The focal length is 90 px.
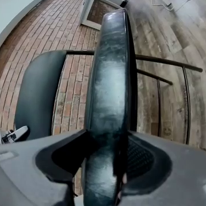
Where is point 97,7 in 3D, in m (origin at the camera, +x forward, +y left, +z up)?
(0.958, 0.108, 1.645)

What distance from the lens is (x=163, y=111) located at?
0.608m

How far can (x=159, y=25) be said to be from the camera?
0.571m

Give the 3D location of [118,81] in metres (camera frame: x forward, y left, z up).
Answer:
(0.099, -0.018, 0.024)

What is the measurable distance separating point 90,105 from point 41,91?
0.292m

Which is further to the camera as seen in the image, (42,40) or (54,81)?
(42,40)

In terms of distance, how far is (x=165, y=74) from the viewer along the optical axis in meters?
0.588

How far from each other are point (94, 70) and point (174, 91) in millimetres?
681

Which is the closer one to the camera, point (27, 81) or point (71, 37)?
point (27, 81)

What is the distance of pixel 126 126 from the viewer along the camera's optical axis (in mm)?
99

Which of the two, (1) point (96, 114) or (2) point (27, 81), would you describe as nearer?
(1) point (96, 114)

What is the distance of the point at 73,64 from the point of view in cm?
70.9

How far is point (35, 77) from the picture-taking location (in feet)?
0.941

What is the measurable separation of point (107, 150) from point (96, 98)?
2.47 inches

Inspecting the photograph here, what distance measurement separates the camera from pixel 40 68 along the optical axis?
0.290m

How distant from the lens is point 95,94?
0.105 meters

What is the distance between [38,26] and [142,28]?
48.97 inches

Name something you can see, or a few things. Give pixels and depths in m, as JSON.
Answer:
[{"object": "backrest", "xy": [37, 94], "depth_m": 0.289}, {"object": "seat", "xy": [111, 83], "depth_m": 0.100}]
